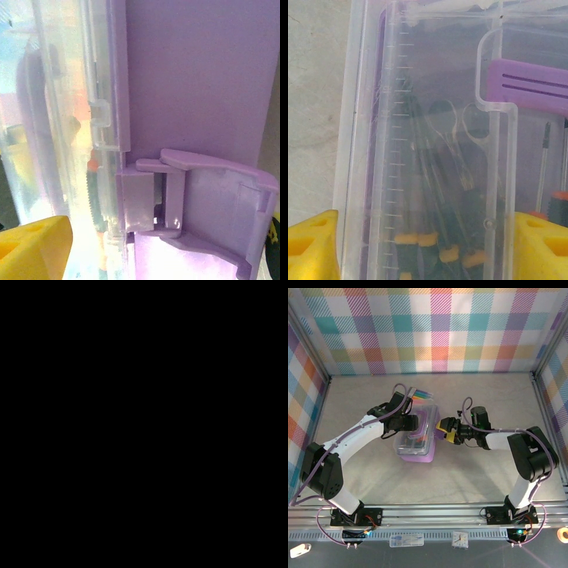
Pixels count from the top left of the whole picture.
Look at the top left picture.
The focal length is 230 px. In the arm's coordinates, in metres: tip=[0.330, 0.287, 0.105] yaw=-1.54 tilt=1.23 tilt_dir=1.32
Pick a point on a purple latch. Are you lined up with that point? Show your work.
Purple latch: pixel (210, 198)
Going straight down, the gripper lands at: (165, 227)
Offset right in the picture ~ 0.012 m
Offset up in the picture ~ 0.016 m
Picture right, in the arm's axes = (cos(yaw), sin(yaw)) = (cos(-1.54), sin(-1.54)) = (0.031, -1.000)
Picture up, in the arm's axes = (-sin(yaw), cos(yaw)) = (1.000, 0.031)
Move = offset right * picture right + offset up * picture up = 0.012 * (0.031, -1.000) + 0.016 * (1.000, 0.031) = (0.016, -0.012) m
Target = tip + move = (0.330, 0.287) + (0.016, -0.012) = (0.346, 0.275) m
Distance to move = sqrt(0.016**2 + (-0.012)**2) = 0.02000 m
Lined up (within 0.02 m)? 0.02000 >= 0.02, so no
